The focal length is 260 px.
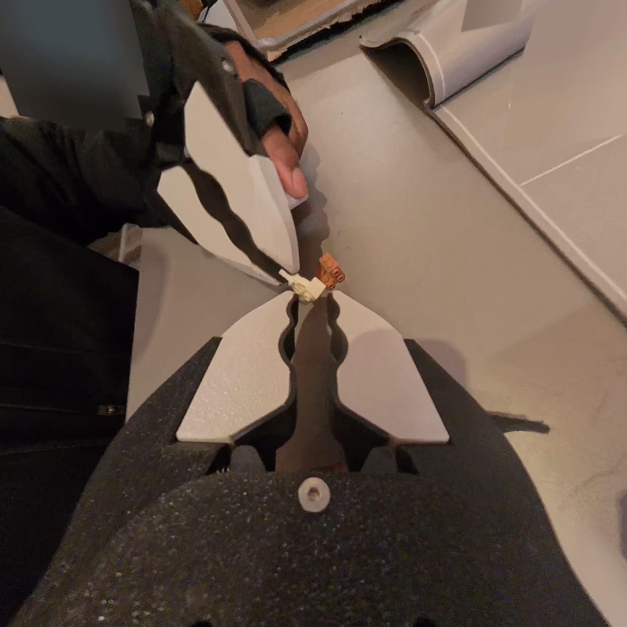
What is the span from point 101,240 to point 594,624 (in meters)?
0.502

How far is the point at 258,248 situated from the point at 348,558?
11.8 cm

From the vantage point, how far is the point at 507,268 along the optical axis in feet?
0.453

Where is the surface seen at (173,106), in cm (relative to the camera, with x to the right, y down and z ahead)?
(-6.8, -10.1, 12.9)

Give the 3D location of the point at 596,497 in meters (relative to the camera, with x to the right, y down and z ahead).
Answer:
(0.107, 0.070, 0.100)

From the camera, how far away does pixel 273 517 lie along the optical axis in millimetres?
47

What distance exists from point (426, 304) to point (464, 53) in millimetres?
156

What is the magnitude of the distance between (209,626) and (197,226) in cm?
15.2

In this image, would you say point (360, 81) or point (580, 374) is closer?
point (580, 374)

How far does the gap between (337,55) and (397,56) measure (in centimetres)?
7.6

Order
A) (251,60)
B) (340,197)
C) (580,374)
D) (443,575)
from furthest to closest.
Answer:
(340,197) > (251,60) > (580,374) > (443,575)

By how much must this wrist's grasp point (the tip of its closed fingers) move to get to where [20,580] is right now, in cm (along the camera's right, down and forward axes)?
(-16.5, 16.0, 0.4)

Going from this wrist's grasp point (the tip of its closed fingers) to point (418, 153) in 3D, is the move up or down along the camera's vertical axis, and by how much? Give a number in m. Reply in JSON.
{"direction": "up", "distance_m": 0.104}

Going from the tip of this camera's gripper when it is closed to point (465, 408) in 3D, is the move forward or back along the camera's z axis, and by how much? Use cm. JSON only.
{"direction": "back", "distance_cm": 7.3}

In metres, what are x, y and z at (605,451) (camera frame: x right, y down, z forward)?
(0.114, 0.054, 0.102)

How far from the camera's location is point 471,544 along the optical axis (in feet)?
0.144

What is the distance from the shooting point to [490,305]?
136mm

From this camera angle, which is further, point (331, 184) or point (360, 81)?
point (360, 81)

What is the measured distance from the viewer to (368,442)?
6.8cm

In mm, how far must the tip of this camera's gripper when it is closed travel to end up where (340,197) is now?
103

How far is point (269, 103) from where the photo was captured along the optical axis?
0.419 ft

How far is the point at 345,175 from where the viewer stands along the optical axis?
0.690 feet

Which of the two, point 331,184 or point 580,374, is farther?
point 331,184

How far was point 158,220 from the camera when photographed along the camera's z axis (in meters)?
0.300

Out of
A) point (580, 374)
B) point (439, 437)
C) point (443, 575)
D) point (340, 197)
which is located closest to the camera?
point (443, 575)

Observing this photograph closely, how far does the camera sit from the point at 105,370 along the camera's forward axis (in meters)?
0.236

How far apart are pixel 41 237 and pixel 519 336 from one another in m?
0.376
